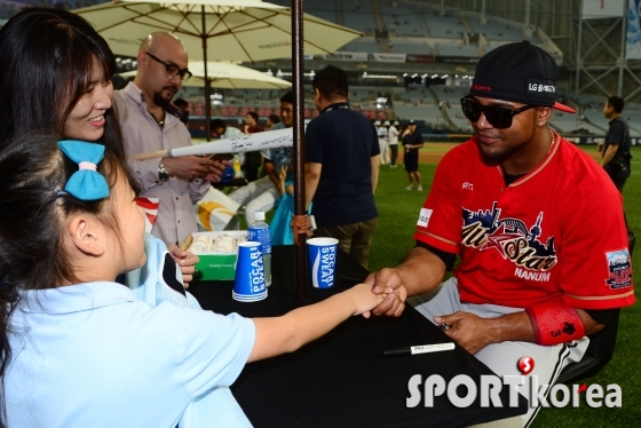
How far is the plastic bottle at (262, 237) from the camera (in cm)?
213.7
